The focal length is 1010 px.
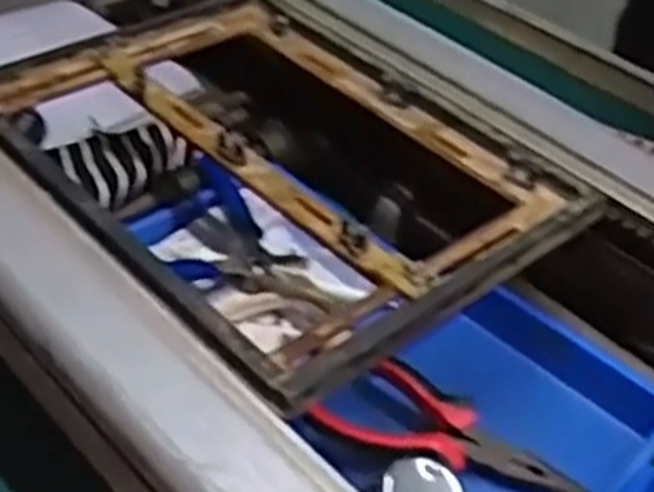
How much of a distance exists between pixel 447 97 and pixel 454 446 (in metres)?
0.210

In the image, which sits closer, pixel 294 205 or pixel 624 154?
pixel 294 205

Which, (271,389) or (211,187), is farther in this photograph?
(211,187)

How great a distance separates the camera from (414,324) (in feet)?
1.465

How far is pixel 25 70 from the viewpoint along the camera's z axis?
59.7 cm

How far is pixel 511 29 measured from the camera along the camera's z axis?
0.809 metres

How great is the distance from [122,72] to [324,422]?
243 millimetres

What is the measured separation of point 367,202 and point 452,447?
197mm

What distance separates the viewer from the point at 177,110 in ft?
1.923

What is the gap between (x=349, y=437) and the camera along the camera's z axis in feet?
1.598

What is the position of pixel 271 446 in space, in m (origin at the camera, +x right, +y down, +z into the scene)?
(-0.021, 0.076, 0.393)

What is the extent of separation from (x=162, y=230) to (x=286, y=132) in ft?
0.389

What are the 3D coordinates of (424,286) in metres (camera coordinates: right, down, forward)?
(0.045, 0.018, 0.468)

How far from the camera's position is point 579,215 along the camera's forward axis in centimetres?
51.5

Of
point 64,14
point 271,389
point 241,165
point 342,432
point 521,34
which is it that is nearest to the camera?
point 271,389

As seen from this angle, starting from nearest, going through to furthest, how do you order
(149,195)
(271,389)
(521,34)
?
(271,389) → (149,195) → (521,34)

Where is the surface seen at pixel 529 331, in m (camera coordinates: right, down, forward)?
(0.111, 0.047, 0.552)

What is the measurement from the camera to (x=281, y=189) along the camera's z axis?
53.6cm

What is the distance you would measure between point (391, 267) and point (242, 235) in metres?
0.150

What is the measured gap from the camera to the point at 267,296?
1.835 feet

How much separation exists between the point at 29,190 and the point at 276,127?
0.201 meters

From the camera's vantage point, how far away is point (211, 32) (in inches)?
26.30

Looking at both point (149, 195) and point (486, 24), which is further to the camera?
point (486, 24)
